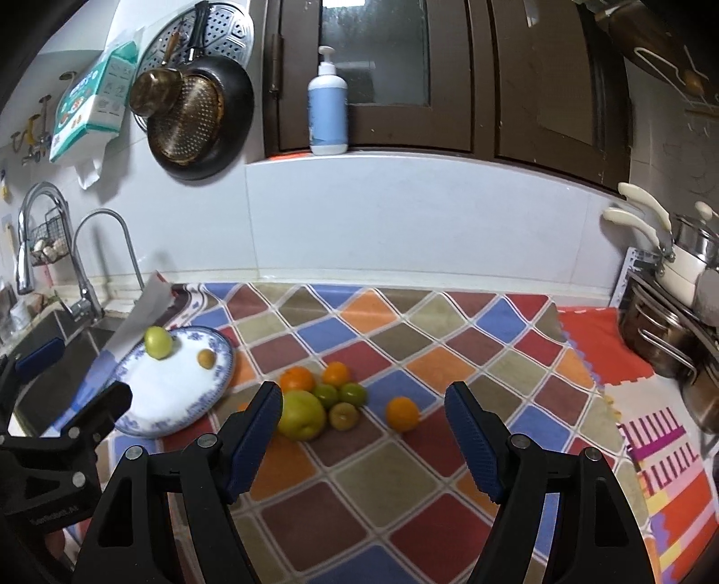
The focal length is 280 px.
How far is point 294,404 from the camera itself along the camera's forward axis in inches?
9.43

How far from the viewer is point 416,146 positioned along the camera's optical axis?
0.404m

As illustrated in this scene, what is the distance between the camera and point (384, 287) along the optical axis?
44.3cm

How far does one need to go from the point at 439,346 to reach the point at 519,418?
15.4 centimetres

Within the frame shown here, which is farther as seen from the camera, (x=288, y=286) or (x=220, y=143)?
(x=288, y=286)

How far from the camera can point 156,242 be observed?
17.90 inches

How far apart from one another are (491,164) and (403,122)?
15.9 cm

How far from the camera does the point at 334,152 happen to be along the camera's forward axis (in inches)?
14.73

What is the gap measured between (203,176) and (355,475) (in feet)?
1.589

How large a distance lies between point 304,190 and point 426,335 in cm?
28.9

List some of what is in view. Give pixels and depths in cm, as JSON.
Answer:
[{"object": "blue-and-white plate", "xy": [148, 404], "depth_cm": 26.1}, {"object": "soap bottle", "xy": [327, 108], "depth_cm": 32.9}, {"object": "big yellow-green apple", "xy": [302, 416], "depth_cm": 23.4}, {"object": "small brown fruit", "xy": [206, 358], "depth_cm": 32.2}, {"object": "pan", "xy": [198, 121], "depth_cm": 29.4}, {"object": "green apple", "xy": [158, 342], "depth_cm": 32.3}]

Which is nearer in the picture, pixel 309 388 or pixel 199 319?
pixel 309 388

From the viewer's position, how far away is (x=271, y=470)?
0.719 feet

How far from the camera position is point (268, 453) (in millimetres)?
234

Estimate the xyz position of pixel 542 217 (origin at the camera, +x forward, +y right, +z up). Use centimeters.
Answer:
(37.5, 29.8, 15.3)

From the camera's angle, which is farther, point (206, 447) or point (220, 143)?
point (220, 143)

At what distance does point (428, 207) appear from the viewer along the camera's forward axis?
39.4 cm

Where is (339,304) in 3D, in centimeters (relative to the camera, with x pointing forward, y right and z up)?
(44.8, -3.9, 0.8)
